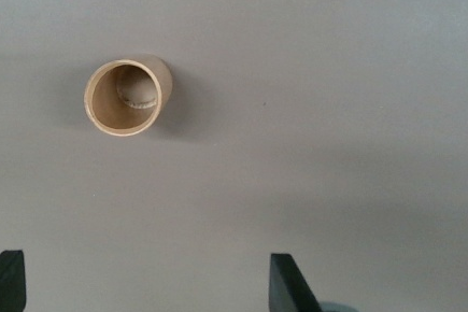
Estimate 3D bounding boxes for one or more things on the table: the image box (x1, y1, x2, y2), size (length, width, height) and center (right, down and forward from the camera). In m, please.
- beige cup: [84, 55, 172, 137]; [0.086, 0.080, 0.126]; [-0.115, -0.076, 0.477] m

